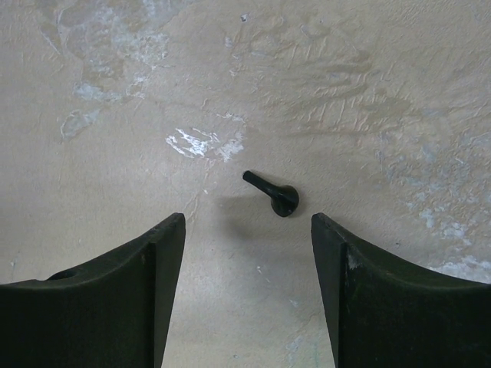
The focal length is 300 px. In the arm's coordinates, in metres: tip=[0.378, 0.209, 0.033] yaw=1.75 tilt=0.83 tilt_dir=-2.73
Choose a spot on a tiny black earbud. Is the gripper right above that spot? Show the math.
Tiny black earbud: pixel (273, 195)
Spot straight below the gripper: (256, 213)
Error right in the picture ≈ 0.011 m
Error up in the picture ≈ 0.011 m
Picture right, in the arm's axes = (cos(yaw), sin(yaw)) = (cos(1.75), sin(1.75)) = (-0.178, 0.984)
Picture up, in the arm's axes = (-sin(yaw), cos(yaw)) = (-0.984, -0.178)
Move = error right · picture right + error up · picture up = 0.011 · (-0.178, 0.984) + 0.011 · (-0.984, -0.178) = (-0.013, 0.009) m
New position = tip + move = (0.378, 0.209) + (-0.013, 0.009) = (0.365, 0.218) m
Distance to move = √((-0.013)² + 0.009²) = 0.016 m
Lined up (within 0.02 m)? 0.016 < 0.02, so yes
